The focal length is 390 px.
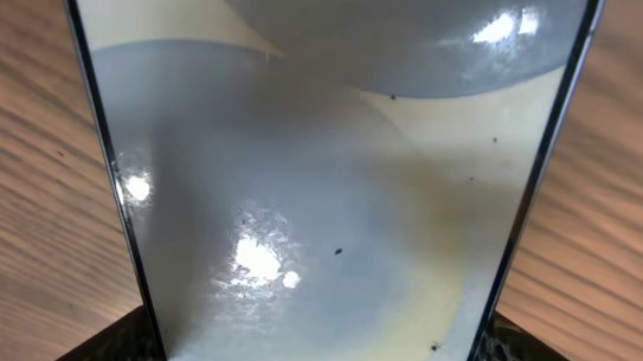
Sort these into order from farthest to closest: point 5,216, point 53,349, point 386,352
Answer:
1. point 53,349
2. point 5,216
3. point 386,352

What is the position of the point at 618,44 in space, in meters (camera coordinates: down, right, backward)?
(-0.029, 0.064, -0.082)

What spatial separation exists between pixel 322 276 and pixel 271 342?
21 millimetres

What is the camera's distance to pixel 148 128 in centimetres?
6.2

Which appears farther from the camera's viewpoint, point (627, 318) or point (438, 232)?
point (627, 318)

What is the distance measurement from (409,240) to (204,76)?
45mm

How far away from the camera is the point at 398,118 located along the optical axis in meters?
0.062

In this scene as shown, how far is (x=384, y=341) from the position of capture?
0.081 metres

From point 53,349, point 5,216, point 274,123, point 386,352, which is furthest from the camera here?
point 53,349

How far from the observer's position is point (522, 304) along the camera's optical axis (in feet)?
0.401

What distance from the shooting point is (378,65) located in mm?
59

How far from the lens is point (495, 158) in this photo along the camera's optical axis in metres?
0.065

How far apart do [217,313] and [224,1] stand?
2.27 inches

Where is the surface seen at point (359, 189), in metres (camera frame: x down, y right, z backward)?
(0.002, 0.007, -0.067)

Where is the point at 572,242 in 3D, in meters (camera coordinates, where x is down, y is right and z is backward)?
(0.018, 0.072, -0.109)

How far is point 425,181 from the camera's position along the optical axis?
0.218 feet

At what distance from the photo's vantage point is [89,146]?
100 mm

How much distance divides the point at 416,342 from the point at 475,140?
0.045m

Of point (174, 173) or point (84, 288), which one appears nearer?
point (174, 173)

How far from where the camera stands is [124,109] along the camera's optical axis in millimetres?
61

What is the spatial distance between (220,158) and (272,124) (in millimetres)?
11

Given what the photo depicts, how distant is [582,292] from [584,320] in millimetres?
14
